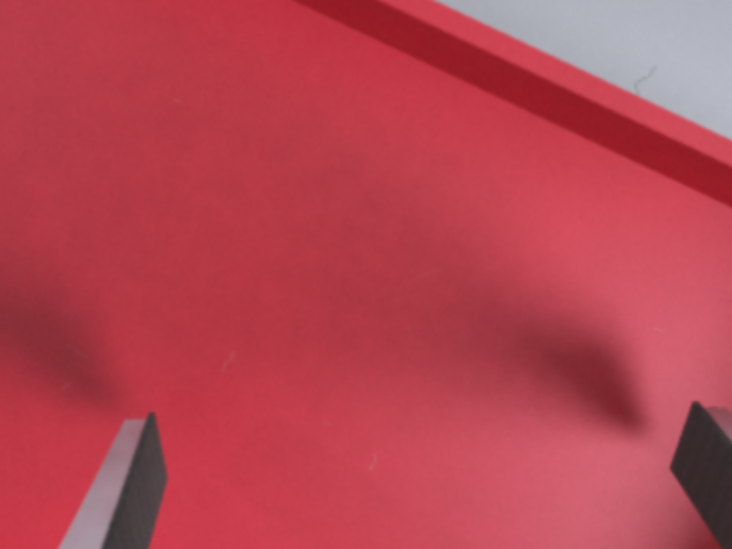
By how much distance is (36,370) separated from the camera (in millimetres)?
112

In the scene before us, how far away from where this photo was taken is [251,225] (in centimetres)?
11.0

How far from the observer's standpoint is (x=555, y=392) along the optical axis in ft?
0.375

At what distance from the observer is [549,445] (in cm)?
11.5

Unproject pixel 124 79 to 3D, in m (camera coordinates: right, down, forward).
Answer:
(-0.043, -0.035, 0.106)

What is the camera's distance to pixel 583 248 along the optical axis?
0.111 m

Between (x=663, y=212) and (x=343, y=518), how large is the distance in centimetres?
8.0

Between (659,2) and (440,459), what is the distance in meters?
0.090

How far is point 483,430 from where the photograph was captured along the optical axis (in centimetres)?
11.5

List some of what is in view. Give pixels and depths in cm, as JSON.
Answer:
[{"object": "tray", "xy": [251, 272], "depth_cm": 11.1}]

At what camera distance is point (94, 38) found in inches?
4.15

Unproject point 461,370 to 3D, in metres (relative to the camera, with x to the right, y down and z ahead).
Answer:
(0.017, 0.017, 0.114)

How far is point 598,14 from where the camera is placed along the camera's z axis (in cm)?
11.0
